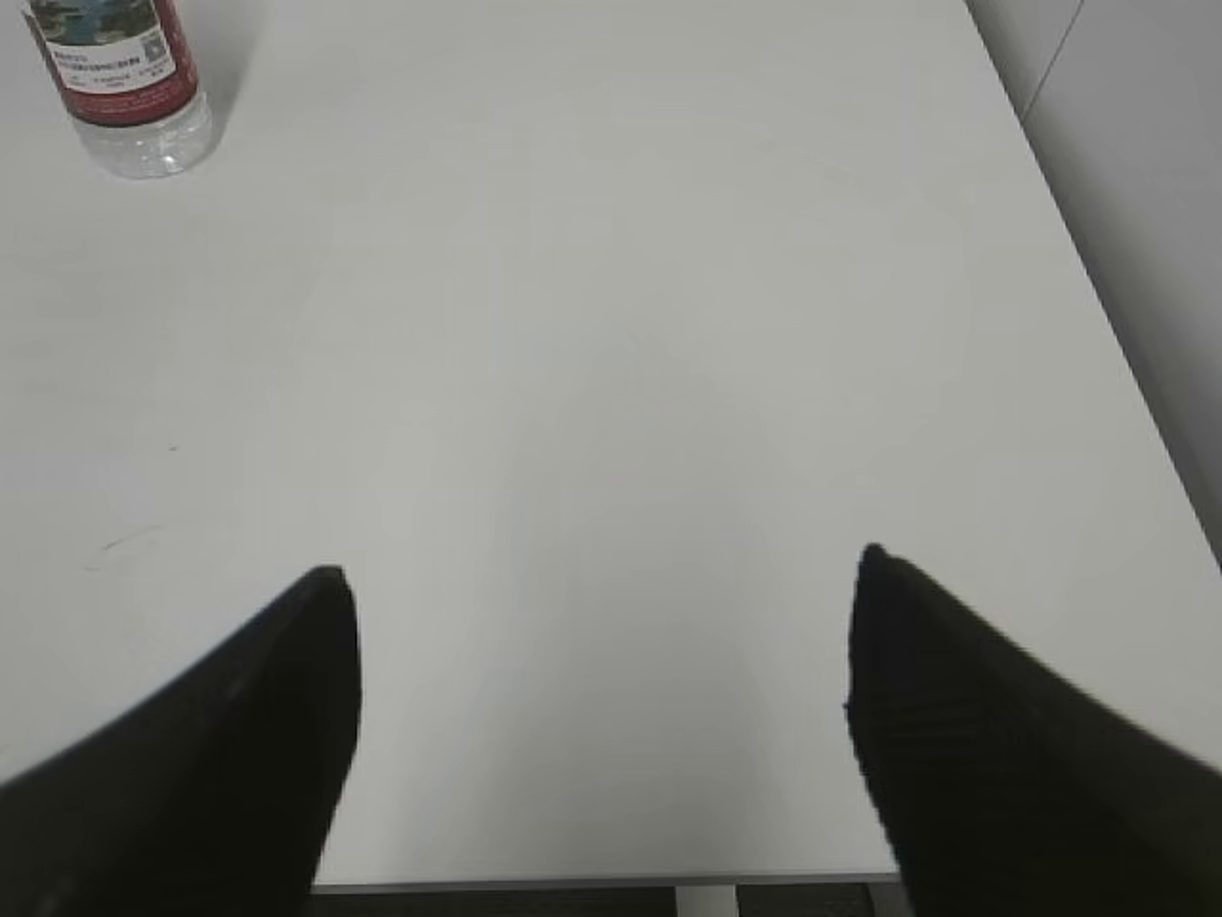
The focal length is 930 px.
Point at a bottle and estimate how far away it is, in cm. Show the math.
Pixel: (117, 56)
Endpoints: (64, 98), (190, 55)
Apparent size = sqrt((190 - 64)^2 + (98 - 55)^2) = 133 px
Actual size: about 5.5 cm
Depth = focal length * actual size / apparent size = 930 * 5.5 / 133 = 38.5 cm
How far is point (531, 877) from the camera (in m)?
0.285
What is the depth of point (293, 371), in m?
0.384
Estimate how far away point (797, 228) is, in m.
0.457
